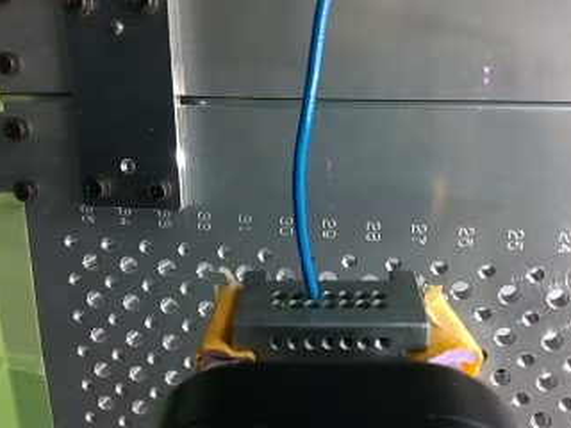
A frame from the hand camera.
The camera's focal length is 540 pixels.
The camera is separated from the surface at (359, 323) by 106 millimeters.
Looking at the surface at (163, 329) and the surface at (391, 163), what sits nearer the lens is the surface at (391, 163).
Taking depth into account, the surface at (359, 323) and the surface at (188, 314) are 178 millimeters apart.
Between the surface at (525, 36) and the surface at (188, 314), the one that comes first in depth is the surface at (525, 36).
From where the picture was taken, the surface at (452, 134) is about 219 millimeters away.
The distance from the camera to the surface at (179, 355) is 277 millimeters.
